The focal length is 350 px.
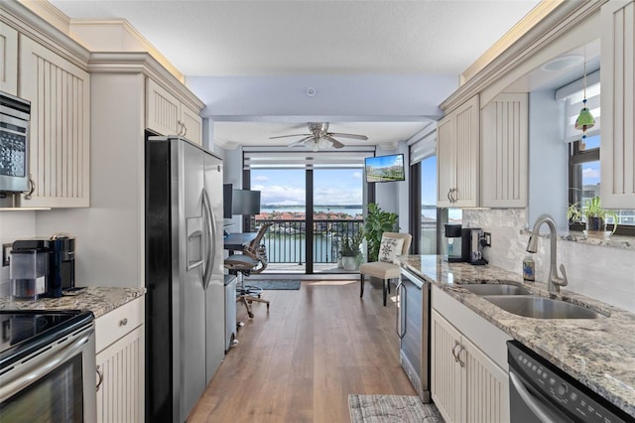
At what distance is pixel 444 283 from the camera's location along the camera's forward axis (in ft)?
7.10

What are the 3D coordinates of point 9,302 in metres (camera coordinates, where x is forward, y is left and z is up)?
(1.75, 1.54, -0.45)

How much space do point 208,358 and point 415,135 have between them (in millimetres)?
4592

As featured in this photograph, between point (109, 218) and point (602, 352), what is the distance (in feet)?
7.99

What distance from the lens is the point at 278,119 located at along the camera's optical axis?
329cm

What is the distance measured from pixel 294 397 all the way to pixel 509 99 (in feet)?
8.56

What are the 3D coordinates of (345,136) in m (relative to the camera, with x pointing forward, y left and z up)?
(4.98, -0.40, 1.07)

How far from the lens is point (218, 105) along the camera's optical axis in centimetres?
316

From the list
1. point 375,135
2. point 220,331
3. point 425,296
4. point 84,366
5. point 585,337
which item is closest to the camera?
point 585,337

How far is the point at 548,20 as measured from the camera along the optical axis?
1.67 metres

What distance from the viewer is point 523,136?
95.0 inches

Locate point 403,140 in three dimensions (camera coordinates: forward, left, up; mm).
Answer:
(6191, -1522, 1258)

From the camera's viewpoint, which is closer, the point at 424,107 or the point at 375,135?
the point at 424,107

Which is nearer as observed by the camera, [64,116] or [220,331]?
[64,116]

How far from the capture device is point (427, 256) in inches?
129

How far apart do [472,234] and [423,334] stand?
3.04 feet

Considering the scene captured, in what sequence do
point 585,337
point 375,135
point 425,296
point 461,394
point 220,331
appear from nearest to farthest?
point 585,337 < point 461,394 < point 425,296 < point 220,331 < point 375,135

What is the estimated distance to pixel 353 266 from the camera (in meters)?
6.62

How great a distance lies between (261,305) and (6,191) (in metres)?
3.69

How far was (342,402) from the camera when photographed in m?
2.49

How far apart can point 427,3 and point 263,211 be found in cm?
513

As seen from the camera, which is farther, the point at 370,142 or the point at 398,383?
the point at 370,142

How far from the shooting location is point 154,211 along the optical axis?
214 centimetres
